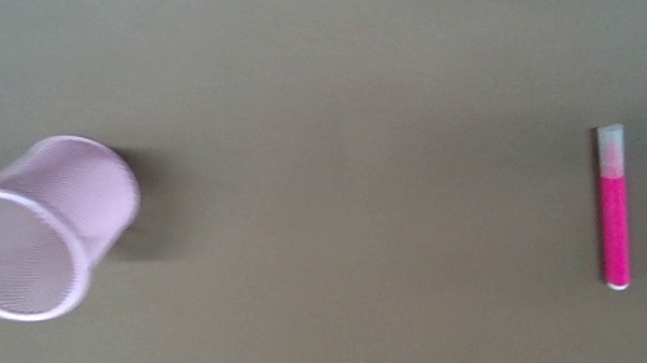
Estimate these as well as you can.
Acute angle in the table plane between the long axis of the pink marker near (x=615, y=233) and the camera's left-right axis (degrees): 77°
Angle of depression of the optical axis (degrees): 66°
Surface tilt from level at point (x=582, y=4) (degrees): 0°
